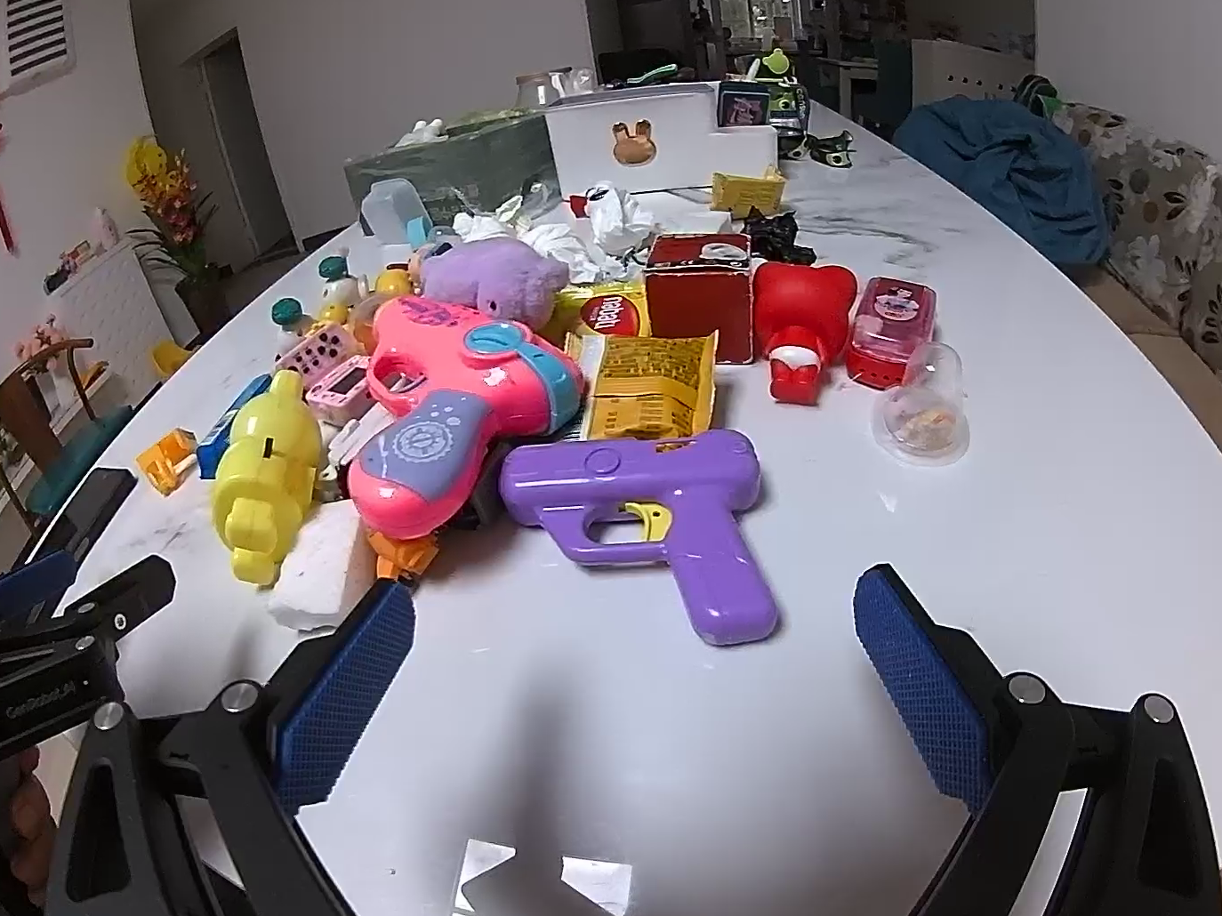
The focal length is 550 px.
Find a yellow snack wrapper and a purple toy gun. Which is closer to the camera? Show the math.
Yellow snack wrapper: at (651, 386), depth ~ 21.8 cm
Purple toy gun: at (685, 491), depth ~ 18.2 cm
Depths: 18.2 < 21.8
Answer: purple toy gun
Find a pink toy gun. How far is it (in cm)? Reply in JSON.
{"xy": [462, 378], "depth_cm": 20.0}
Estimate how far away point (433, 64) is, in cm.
254.9
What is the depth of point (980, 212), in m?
0.432
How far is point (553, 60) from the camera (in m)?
2.588
